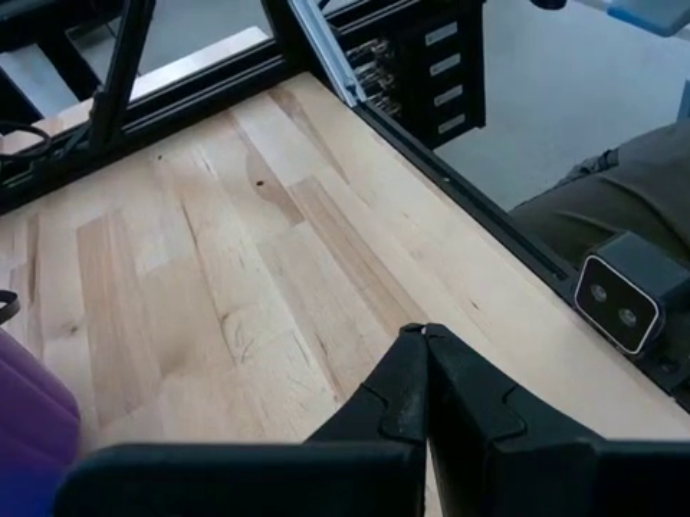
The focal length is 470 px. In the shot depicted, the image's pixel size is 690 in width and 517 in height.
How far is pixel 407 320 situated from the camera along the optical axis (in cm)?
28.3

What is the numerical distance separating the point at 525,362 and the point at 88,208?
1.353ft

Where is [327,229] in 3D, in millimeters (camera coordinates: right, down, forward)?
(-13, -22, 354)

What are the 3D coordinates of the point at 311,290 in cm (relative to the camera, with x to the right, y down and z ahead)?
(-2.2, 2.2, 31.9)

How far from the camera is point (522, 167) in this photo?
1.460 metres

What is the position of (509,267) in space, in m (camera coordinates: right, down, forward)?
(0.104, 0.006, 0.288)

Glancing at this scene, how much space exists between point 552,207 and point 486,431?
1.982 ft

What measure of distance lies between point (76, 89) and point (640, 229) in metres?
1.480

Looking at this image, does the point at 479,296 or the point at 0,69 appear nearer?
the point at 479,296

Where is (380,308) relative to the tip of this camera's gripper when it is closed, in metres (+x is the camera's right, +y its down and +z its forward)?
(0.004, 0.011, 0.186)

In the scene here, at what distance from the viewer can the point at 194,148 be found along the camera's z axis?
1.570 feet

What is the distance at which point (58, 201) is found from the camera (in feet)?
1.566

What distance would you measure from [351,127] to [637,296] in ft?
0.981

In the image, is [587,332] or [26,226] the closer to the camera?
[587,332]

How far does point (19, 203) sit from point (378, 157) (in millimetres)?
364

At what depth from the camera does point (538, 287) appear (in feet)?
0.894

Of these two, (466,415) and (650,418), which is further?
(650,418)

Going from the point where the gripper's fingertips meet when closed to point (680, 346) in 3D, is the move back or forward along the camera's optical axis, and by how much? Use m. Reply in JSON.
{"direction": "forward", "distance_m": 0.097}

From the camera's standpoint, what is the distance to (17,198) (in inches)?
19.03

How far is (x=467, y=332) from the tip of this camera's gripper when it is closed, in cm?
16.9

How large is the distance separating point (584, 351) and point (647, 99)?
169.5 centimetres

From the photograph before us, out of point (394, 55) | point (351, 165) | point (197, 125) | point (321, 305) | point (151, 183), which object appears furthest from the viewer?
point (394, 55)

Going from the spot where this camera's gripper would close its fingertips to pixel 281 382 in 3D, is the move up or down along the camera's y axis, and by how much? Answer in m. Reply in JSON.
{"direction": "down", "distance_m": 0.053}

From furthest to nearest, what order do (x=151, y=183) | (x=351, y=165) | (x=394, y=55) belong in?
(x=394, y=55) > (x=151, y=183) > (x=351, y=165)

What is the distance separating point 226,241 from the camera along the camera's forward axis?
1.231ft

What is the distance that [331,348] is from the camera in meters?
0.285

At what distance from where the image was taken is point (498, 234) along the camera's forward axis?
306mm
